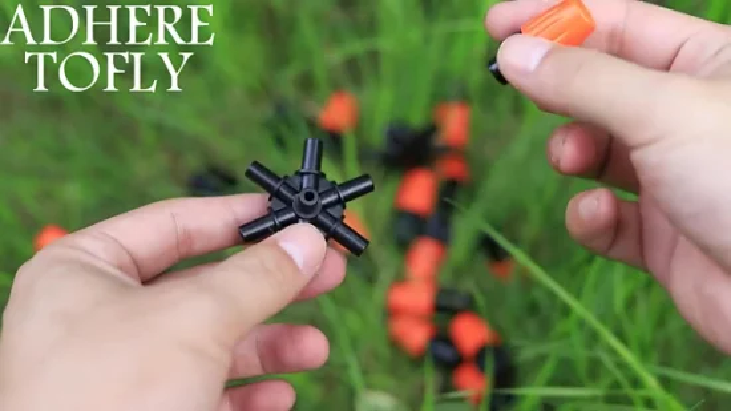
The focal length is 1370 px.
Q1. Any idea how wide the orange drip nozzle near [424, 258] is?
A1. Approximately 1.7 cm.

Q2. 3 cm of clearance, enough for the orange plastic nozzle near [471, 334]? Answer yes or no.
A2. Yes.

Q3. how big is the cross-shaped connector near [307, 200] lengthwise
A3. Approximately 3.9 cm.

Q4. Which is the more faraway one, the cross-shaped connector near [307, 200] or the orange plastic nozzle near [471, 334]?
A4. The orange plastic nozzle.

